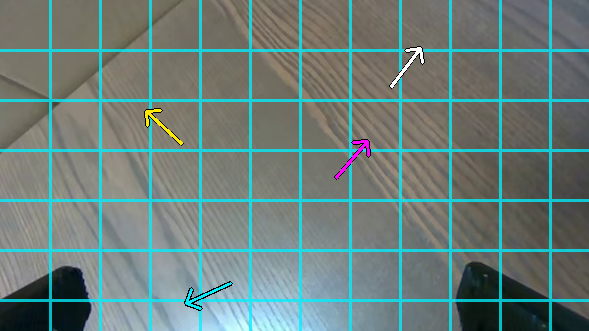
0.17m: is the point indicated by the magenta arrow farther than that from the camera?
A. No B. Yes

B. Yes

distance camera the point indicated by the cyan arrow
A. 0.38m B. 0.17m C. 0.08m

A. 0.38m

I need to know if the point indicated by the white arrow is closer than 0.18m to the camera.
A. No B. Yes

A. No

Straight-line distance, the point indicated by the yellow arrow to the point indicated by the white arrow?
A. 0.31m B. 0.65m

A. 0.31m

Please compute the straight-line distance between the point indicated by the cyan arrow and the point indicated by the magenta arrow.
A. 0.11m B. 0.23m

B. 0.23m

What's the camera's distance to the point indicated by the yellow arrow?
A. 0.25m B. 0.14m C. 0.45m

C. 0.45m

